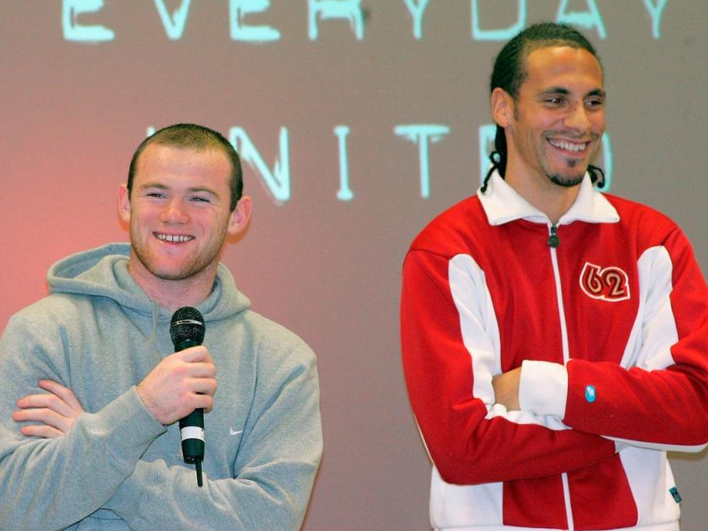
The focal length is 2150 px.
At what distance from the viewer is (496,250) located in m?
4.94

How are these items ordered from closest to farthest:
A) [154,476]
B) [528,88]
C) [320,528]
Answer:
1. [154,476]
2. [528,88]
3. [320,528]

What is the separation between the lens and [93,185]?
21.6 ft

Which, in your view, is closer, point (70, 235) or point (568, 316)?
point (568, 316)

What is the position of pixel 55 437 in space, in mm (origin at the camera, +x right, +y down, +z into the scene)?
(-584, 337, 4199)

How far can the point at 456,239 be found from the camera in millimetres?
4938

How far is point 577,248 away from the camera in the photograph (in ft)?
16.5

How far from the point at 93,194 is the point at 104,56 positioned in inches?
16.8

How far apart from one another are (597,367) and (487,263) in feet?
1.55

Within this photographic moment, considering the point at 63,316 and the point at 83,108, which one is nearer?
the point at 63,316

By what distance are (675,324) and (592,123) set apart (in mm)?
598

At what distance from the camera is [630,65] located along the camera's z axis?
6953mm

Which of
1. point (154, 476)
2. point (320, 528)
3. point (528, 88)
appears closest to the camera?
point (154, 476)

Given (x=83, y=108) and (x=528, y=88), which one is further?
(x=83, y=108)

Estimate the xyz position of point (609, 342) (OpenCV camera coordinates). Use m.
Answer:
(0.57, 0.17, 4.78)

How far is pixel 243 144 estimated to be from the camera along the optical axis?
21.7 feet

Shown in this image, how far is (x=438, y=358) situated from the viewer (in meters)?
4.63

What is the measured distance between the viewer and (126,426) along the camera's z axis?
409 cm

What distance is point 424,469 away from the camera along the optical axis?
6.56m

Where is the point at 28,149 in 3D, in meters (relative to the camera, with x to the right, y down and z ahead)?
(-0.99, -0.35, 6.54)

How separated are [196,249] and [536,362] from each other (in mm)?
810

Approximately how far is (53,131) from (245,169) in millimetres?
601

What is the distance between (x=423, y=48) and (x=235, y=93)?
631 mm
